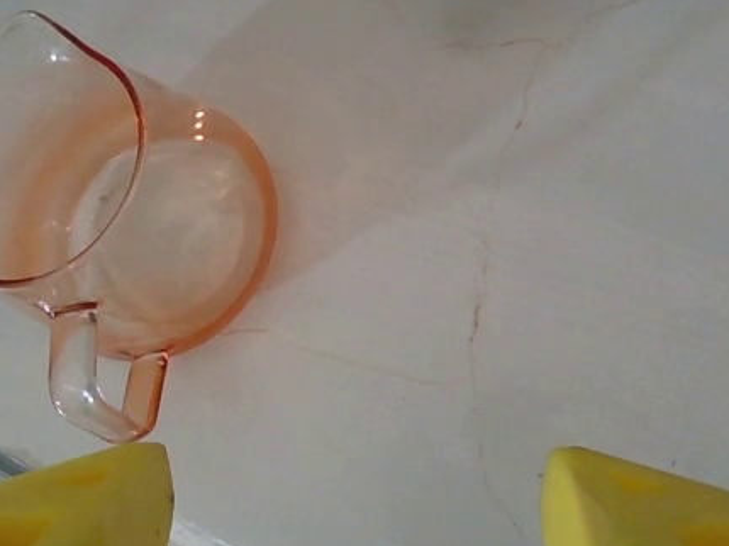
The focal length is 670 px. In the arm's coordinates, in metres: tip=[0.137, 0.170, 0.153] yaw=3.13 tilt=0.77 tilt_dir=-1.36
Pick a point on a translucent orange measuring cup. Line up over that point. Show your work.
Translucent orange measuring cup: pixel (82, 189)
Where the gripper would land: (439, 451)
Error right in the image ≈ -0.147 m
Error up in the image ≈ 0.103 m
Image right, in the arm's axes = (cos(yaw), sin(yaw)) = (cos(3.13), sin(3.13)) = (-1.000, 0.012)
Image up, in the arm's axes = (-sin(yaw), cos(yaw)) = (-0.012, -1.000)
Move = error right · image right + error up · image up = -0.147 · (-1.000, 0.012) + 0.103 · (-0.012, -1.000) = (0.146, -0.105) m
Target = tip + move = (0.137, 0.170) + (0.146, -0.105) = (0.283, 0.065) m
Length of the move = √(0.146² + (-0.105)²) = 0.180 m
Already lined up (within 0.02 m)? 0.180 ≥ 0.02, so no
